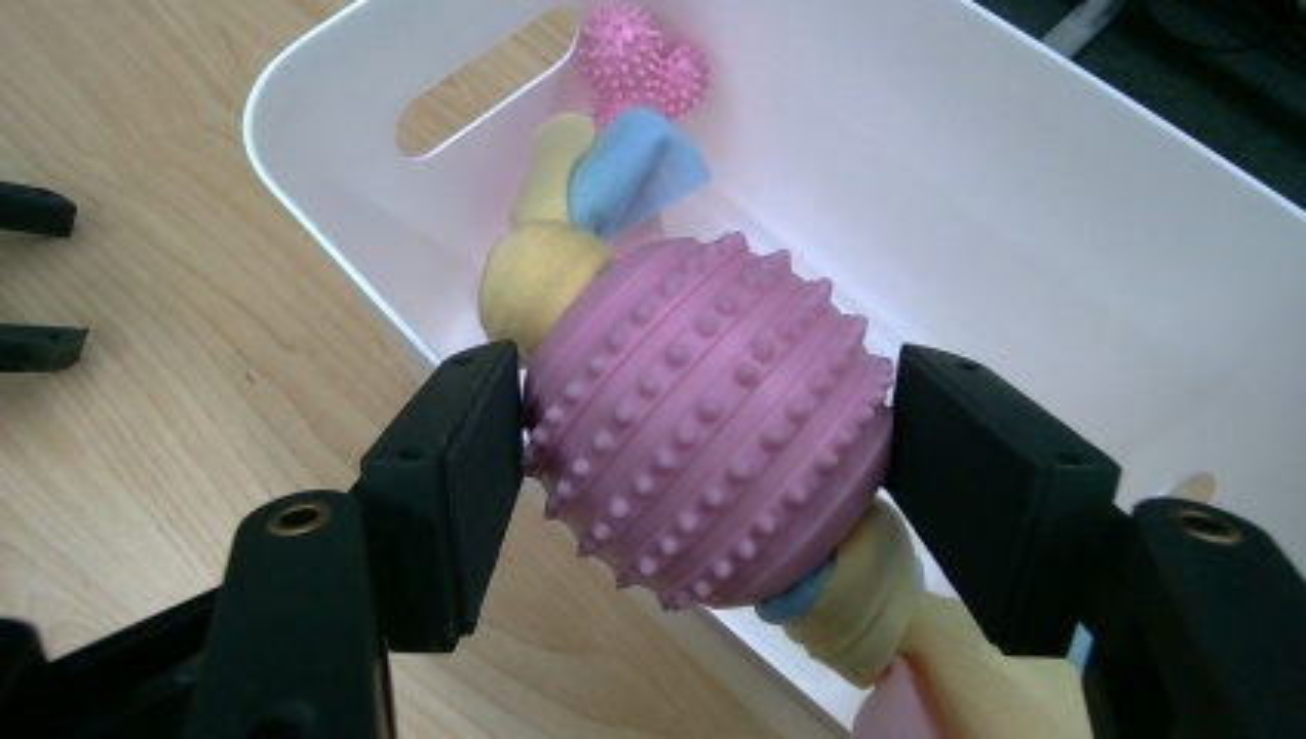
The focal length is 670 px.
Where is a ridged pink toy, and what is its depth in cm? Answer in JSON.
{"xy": [709, 383], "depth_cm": 8.8}
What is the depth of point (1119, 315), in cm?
21.9
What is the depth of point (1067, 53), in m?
1.282
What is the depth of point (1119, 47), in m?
1.347
